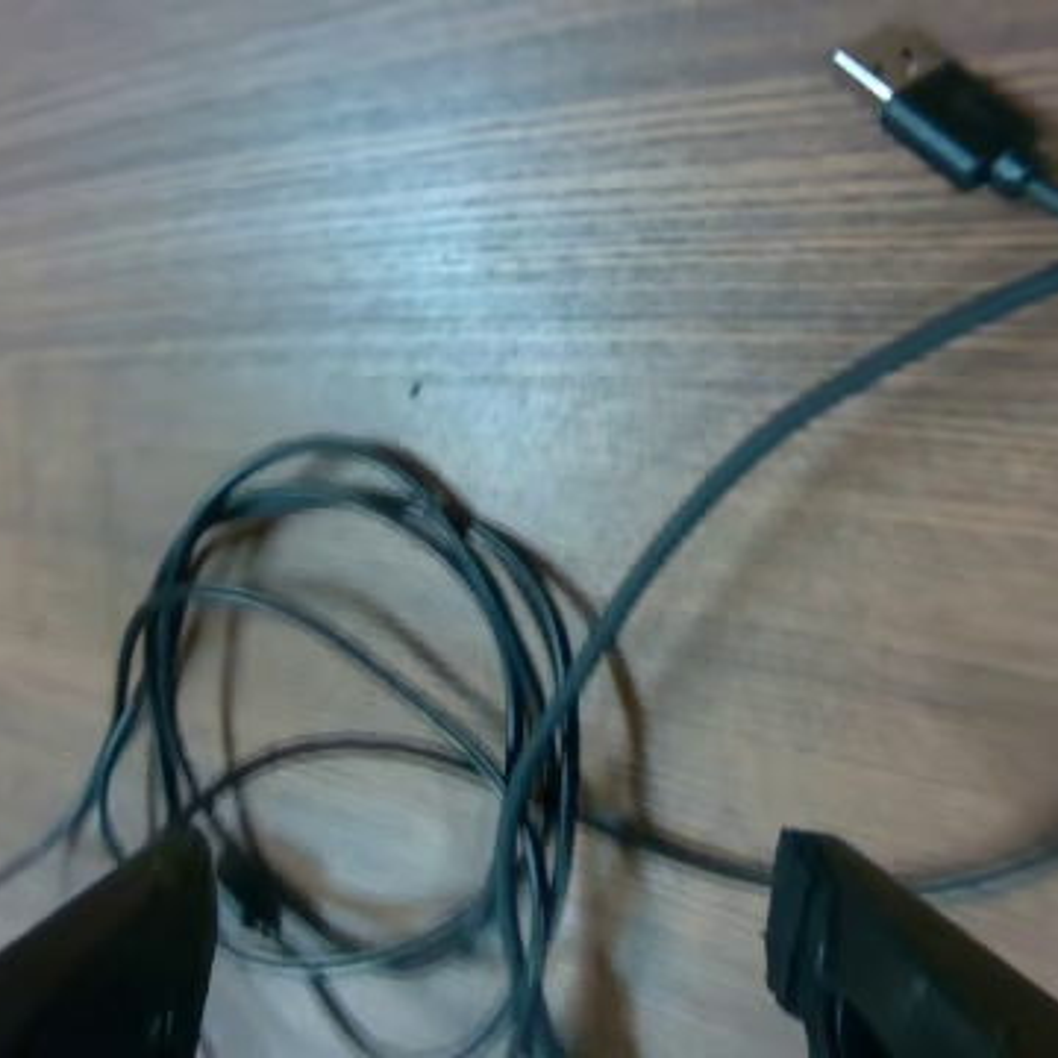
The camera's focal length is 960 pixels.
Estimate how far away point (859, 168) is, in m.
0.15
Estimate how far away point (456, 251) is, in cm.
19.5
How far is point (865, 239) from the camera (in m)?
0.15
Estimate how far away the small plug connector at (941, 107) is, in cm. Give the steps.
Physical size ≈ 1.4 cm
Edge pixels: (908, 149), (968, 73)
Size in the image = √((968 − 908)² + (149 − 73)²) = 97 px
Distance = focal length × physical size ÷ size in the image = 960 × 1.4 ÷ 97 = 13.9 cm
